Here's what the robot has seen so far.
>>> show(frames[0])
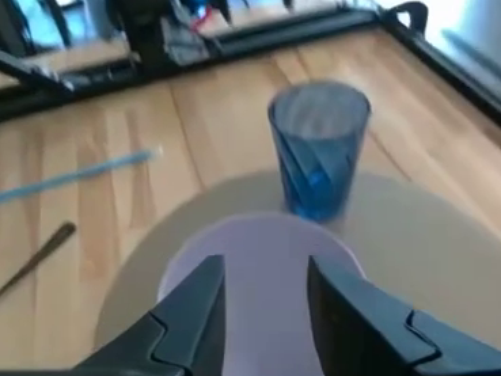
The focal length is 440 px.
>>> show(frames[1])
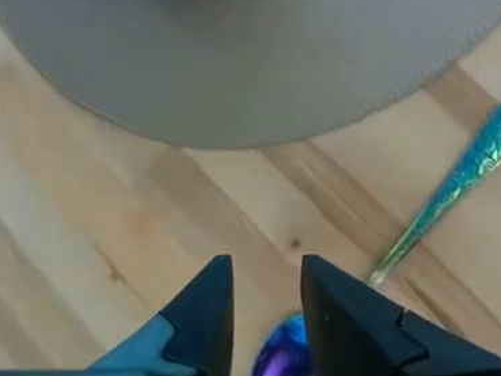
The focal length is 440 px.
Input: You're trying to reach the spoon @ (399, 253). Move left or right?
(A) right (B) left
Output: (A)
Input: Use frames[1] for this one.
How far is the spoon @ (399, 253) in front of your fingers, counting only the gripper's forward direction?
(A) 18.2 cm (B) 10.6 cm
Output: (B)
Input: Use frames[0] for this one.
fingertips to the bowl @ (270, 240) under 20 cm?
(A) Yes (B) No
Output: (B)
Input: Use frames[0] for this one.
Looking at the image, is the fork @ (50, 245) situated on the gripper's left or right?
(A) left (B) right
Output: (A)
